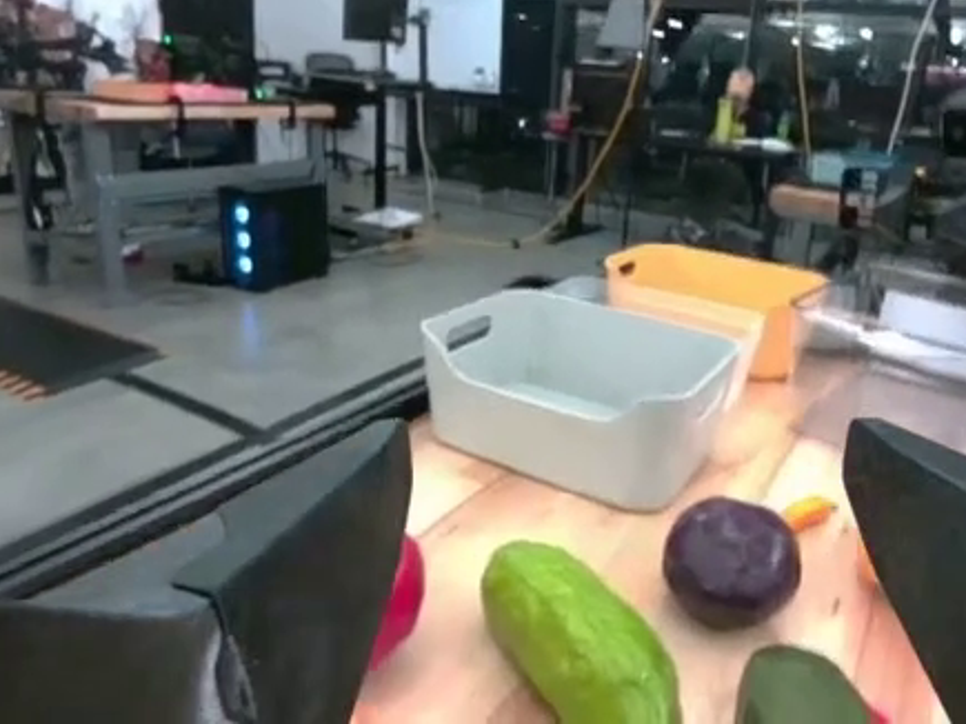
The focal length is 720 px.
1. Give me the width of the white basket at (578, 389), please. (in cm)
19.9
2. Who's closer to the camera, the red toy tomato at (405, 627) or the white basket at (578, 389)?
red toy tomato
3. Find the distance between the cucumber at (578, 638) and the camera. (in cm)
28.3
